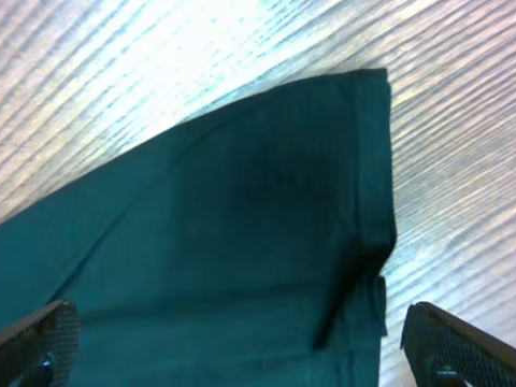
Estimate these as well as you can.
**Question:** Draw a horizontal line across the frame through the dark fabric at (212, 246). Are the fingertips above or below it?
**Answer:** below

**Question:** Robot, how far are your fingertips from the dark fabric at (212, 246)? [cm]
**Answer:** 13.8

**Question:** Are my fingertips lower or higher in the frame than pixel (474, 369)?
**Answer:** higher

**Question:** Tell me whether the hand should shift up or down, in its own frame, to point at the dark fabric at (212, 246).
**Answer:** down

